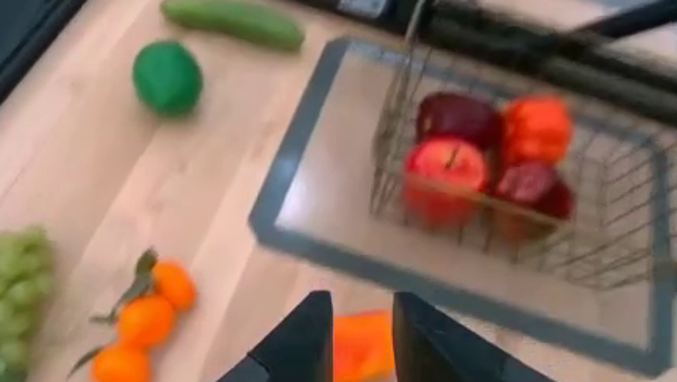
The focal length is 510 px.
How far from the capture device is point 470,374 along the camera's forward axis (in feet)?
0.22

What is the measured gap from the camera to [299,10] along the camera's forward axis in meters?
0.64

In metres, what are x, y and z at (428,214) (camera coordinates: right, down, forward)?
(0.082, 0.023, 0.476)

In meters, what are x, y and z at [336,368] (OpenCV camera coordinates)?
(-0.001, 0.133, 0.372)

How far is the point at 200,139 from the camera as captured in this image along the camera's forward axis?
0.52m

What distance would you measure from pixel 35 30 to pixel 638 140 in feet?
2.25

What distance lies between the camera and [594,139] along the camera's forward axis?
0.60m

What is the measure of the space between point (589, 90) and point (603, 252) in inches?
8.30

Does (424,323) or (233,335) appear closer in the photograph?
(424,323)

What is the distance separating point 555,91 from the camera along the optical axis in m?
0.63

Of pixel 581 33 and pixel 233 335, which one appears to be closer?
pixel 233 335

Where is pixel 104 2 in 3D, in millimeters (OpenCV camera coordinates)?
(-274, -219, 595)

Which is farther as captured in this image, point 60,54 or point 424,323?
point 60,54

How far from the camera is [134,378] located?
36.5cm

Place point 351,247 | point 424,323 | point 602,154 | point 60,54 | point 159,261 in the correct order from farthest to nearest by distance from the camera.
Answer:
point 602,154 > point 60,54 > point 351,247 > point 159,261 > point 424,323

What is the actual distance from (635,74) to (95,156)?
2.051ft

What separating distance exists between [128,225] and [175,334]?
114 millimetres

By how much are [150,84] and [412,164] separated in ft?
0.85

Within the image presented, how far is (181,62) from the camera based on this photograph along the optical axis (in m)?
0.49

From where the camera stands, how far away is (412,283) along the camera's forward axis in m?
0.47

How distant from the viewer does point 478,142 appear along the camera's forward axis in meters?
0.50

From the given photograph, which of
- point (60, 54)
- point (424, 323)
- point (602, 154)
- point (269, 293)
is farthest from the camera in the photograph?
point (602, 154)

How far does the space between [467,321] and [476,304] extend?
0.068ft
